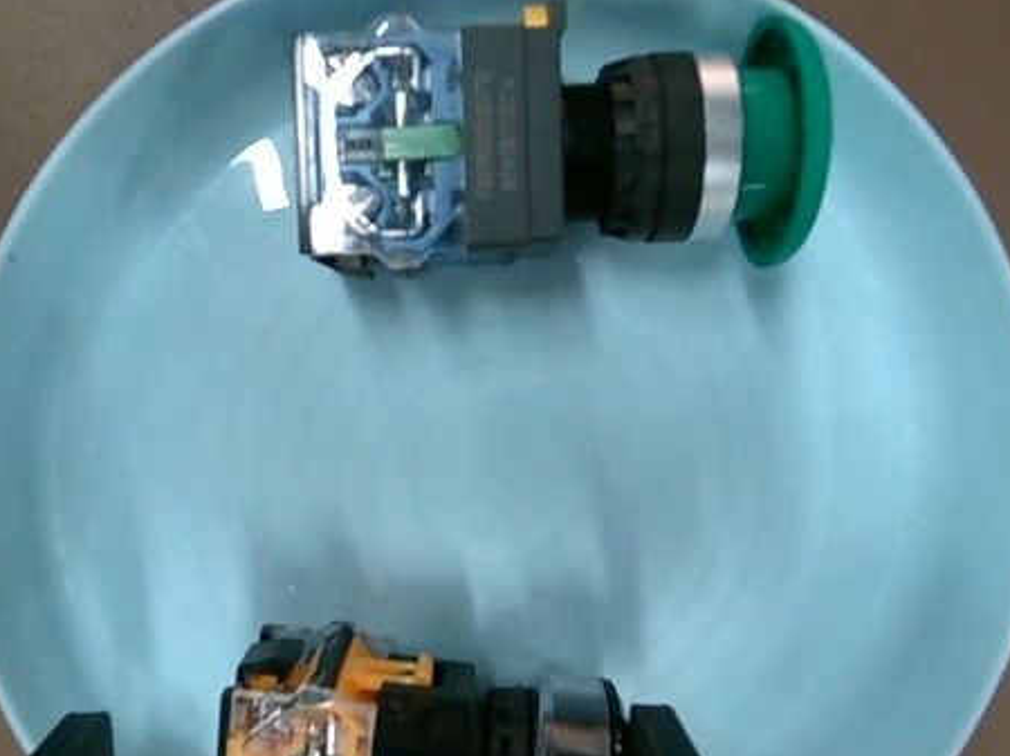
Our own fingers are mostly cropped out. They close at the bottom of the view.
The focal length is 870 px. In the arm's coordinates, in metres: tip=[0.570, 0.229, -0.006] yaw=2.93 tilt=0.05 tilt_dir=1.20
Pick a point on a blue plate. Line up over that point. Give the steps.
Blue plate: at (726, 487)
Going straight down, the gripper lands at: (376, 726)
Error right in the image ~ 0.067 m
Error up in the image ~ 0.044 m
Image right, in the arm's axes = (cos(yaw), sin(yaw)) = (cos(2.93), sin(2.93)) = (-0.978, 0.210)
Image up, in the arm's axes = (-sin(yaw), cos(yaw)) = (-0.210, -0.978)
Move = error right * image right + error up * image up = 0.067 * (-0.978, 0.210) + 0.044 * (-0.210, -0.978) = (-0.075, -0.029) m
Goal = tip + move = (0.570, 0.229) + (-0.075, -0.029) = (0.495, 0.200) m
Distance to move = sqrt((-0.075)**2 + (-0.029)**2) = 0.080 m
Lined up before the move (within 0.02 m)? 0.080 >= 0.02, so no
